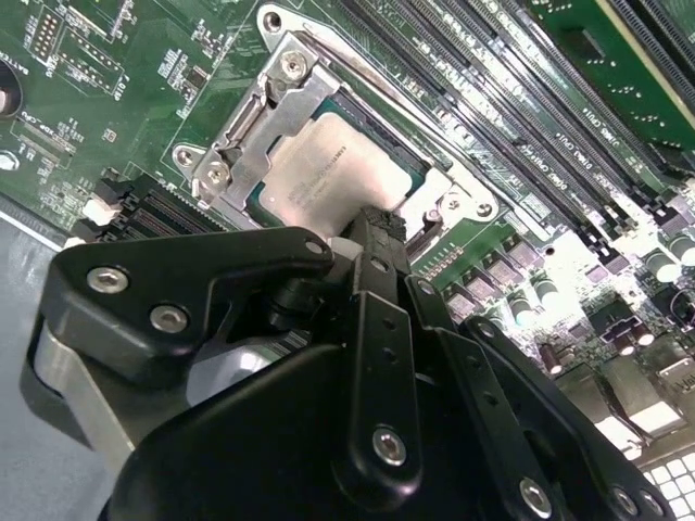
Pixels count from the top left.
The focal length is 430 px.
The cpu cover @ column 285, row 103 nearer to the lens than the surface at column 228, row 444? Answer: no
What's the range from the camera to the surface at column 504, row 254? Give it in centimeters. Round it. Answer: 16 centimeters
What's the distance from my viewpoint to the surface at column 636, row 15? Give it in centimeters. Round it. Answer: 11 centimeters
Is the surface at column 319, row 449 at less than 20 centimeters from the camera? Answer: yes
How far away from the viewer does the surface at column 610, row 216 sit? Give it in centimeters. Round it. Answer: 15 centimeters
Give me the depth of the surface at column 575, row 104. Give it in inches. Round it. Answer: 5 inches
